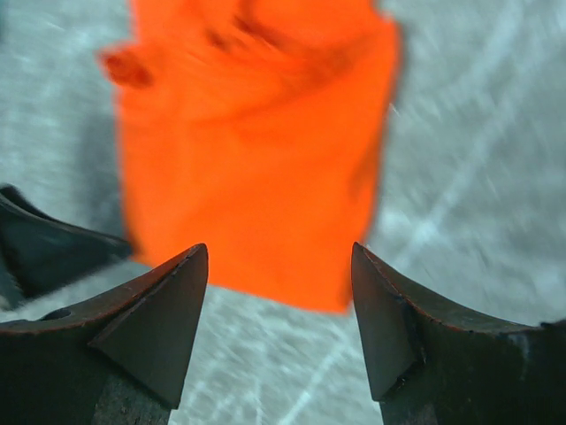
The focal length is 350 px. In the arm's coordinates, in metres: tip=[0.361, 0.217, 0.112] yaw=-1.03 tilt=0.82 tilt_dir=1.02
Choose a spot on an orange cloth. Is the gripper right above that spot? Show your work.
Orange cloth: pixel (252, 102)
Spot straight below the gripper: (338, 221)
Error right in the picture: about -0.055 m
Error up in the picture: about 0.074 m
Picture right, in the arm's axes = (cos(yaw), sin(yaw)) = (cos(-1.03), sin(-1.03)) = (0.515, -0.857)
Picture up, in the arm's axes = (-sin(yaw), cos(yaw)) = (0.857, 0.515)
Move = error right * picture right + error up * picture up = -0.055 * (0.515, -0.857) + 0.074 * (0.857, 0.515) = (0.035, 0.085) m
Goal = tip + move = (0.361, 0.217) + (0.035, 0.085) = (0.396, 0.302) m
Distance to move = sqrt(0.035^2 + 0.085^2) = 0.092 m
Lined up (within 0.02 m)? 0.092 >= 0.02, so no
